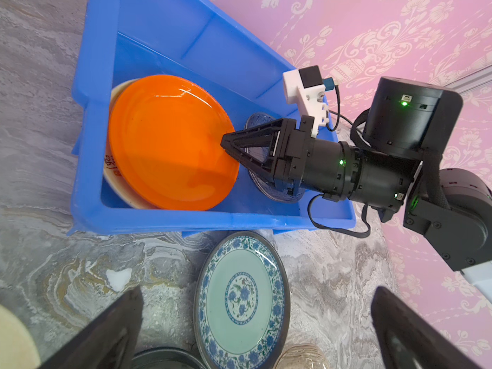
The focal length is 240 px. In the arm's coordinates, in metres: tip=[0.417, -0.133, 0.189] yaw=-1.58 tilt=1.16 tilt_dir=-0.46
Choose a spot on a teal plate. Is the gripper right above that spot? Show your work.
Teal plate: at (242, 304)
Where the gripper would land: (113, 302)
Offset right in the image: about 0.147 m
Offset up in the image: about -0.002 m
Image right, in the arm's axes = (cos(yaw), sin(yaw)) = (cos(-1.58), sin(-1.58)) = (-0.009, -1.000)
Image up, in the arm's axes = (-sin(yaw), cos(yaw)) = (1.000, -0.009)
Move = offset right * image right + offset up * image up = 0.147 * (-0.009, -1.000) + (-0.002) * (1.000, -0.009) = (-0.003, -0.147) m
Goal = tip + move = (0.417, -0.133) + (-0.003, -0.147) = (0.414, -0.280) m
Length of the move = sqrt((-0.003)^2 + (-0.147)^2) = 0.147 m
Lined up (within 0.02 m)? 0.147 >= 0.02, so no
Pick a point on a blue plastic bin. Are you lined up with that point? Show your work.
Blue plastic bin: at (155, 29)
Where the gripper would land: (113, 302)
Offset right in the image: about -0.038 m, ignoring height (the point only appears right of the landing spot because of the viewpoint)
Offset up in the image: about 0.270 m
Image right, in the arm's axes = (cos(yaw), sin(yaw)) = (cos(-1.58), sin(-1.58)) = (-0.009, -1.000)
Image up, in the arm's axes = (-sin(yaw), cos(yaw)) = (1.000, -0.009)
Move = offset right * image right + offset up * image up = -0.038 * (-0.009, -1.000) + 0.270 * (1.000, -0.009) = (0.270, 0.036) m
Goal = tip + move = (0.417, -0.133) + (0.270, 0.036) = (0.687, -0.097) m
Length of the move = sqrt(0.270^2 + 0.036^2) = 0.272 m
Lined up (within 0.02 m)? 0.272 >= 0.02, so no
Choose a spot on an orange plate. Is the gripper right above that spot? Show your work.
Orange plate: at (169, 122)
Where the gripper would land: (113, 302)
Offset right in the image: about 0.005 m
Offset up in the image: about 0.170 m
Image right, in the arm's axes = (cos(yaw), sin(yaw)) = (cos(-1.58), sin(-1.58)) = (-0.009, -1.000)
Image up, in the arm's axes = (-sin(yaw), cos(yaw)) = (1.000, -0.009)
Move = offset right * image right + offset up * image up = 0.005 * (-0.009, -1.000) + 0.170 * (1.000, -0.009) = (0.170, -0.007) m
Goal = tip + move = (0.417, -0.133) + (0.170, -0.007) = (0.587, -0.140) m
Length of the move = sqrt(0.170^2 + (-0.007)^2) = 0.170 m
Lined up (within 0.02 m)? 0.170 >= 0.02, so no
